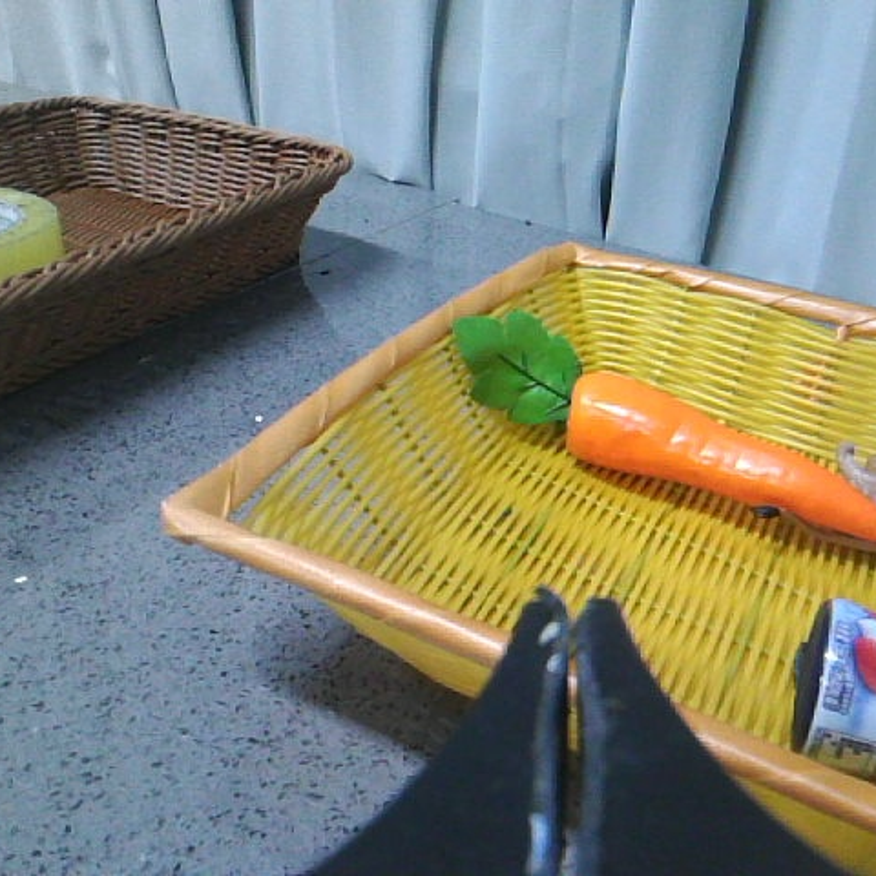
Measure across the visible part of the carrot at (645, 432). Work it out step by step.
Actual size ≈ 17.8 cm
Edge pixels: (454, 335), (847, 536)
Size in pixels = sqrt((847 - 454)^2 + (536 - 335)^2) = 441 px
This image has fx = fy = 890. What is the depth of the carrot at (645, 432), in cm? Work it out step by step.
Depth = focal length * actual size / size in pixels = 890 * 17.8 / 441 = 35.9 cm
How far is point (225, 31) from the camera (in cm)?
75.4
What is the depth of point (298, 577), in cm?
23.0
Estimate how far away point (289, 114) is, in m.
0.768
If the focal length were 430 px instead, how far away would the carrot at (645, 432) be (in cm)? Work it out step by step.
Depth = focal length * actual size / size in pixels = 430 * 17.8 / 441 = 17.4 cm
